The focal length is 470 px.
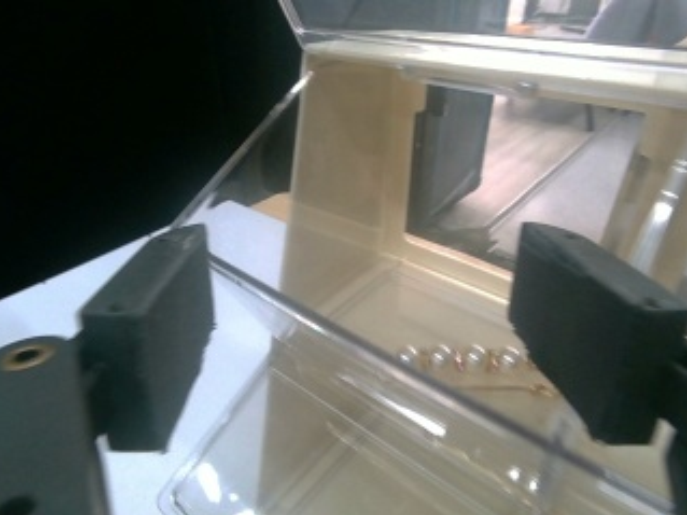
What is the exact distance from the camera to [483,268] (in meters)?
0.26

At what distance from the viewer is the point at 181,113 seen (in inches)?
41.45

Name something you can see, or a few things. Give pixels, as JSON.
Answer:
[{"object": "clear panel", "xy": [326, 313]}]

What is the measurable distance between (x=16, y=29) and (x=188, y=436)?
31.32 inches

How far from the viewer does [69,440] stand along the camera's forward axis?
0.05 metres

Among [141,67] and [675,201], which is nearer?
[675,201]

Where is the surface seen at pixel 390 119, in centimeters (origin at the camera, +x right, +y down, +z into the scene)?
(2.4, -7.0, 23.8)

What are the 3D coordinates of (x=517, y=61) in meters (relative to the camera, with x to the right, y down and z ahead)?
(0.052, -0.059, 0.141)

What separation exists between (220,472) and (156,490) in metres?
0.11

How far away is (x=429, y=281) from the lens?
0.27m

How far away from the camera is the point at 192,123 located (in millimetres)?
1082

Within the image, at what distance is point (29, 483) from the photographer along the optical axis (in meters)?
0.05

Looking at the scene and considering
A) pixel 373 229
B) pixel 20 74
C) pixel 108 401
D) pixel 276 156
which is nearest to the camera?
pixel 108 401

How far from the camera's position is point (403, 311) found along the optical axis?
0.25 meters

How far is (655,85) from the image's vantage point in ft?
0.40

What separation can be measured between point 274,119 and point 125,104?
905 mm

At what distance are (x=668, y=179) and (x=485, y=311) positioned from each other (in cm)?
10.3

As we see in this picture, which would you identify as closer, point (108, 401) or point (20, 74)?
point (108, 401)
